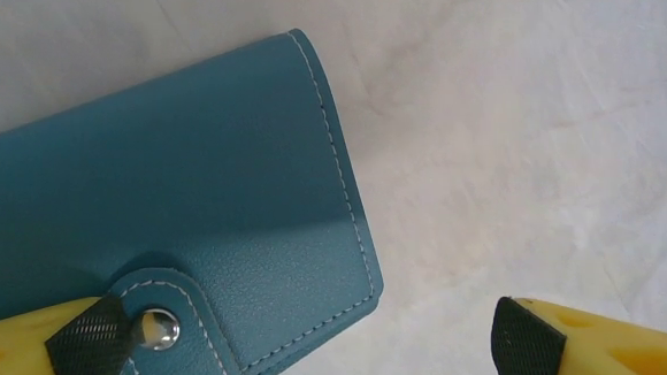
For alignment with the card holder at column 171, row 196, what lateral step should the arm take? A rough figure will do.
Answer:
About 27 mm to the left.
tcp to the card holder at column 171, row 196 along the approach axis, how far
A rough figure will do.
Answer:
9 mm.
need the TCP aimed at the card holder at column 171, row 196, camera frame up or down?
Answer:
Up in the wrist-cam view.
